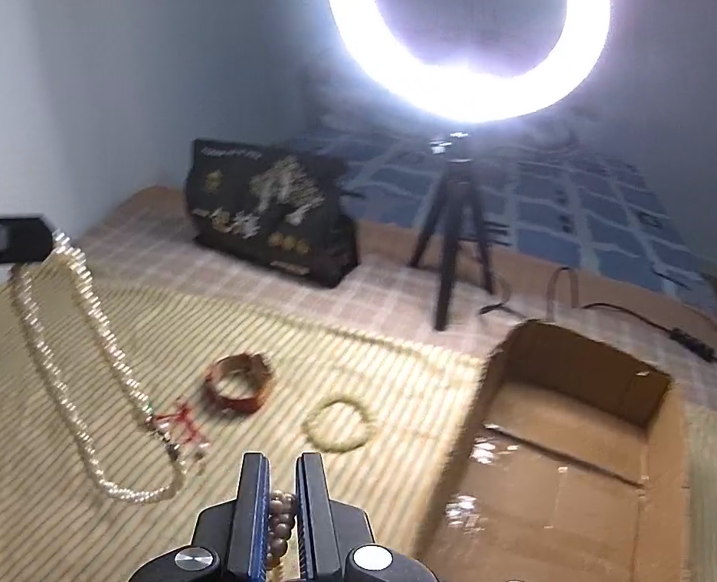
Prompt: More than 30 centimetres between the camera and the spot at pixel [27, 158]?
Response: yes

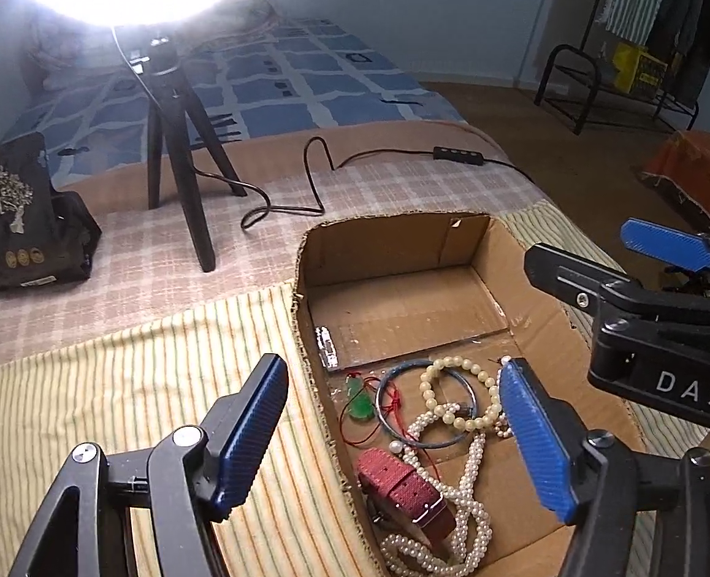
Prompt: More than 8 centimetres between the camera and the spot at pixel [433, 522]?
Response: yes

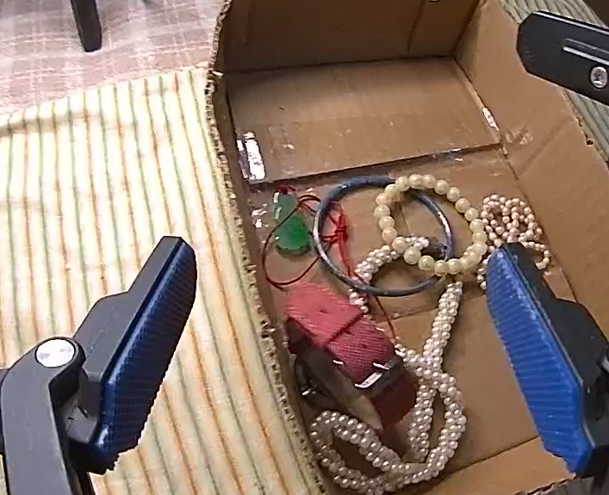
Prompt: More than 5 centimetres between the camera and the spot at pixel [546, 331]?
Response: yes

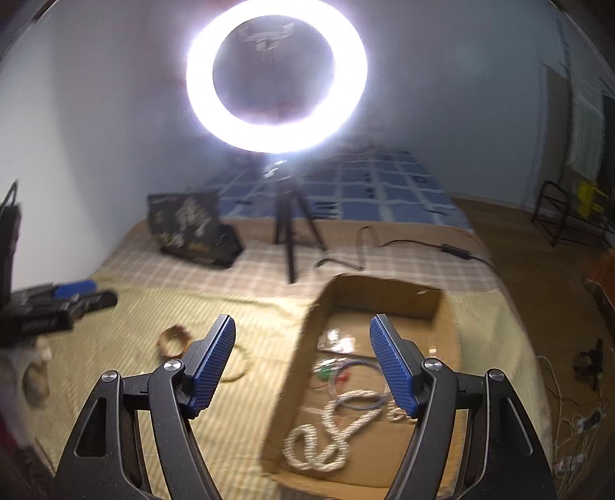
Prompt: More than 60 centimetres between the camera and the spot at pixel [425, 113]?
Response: yes

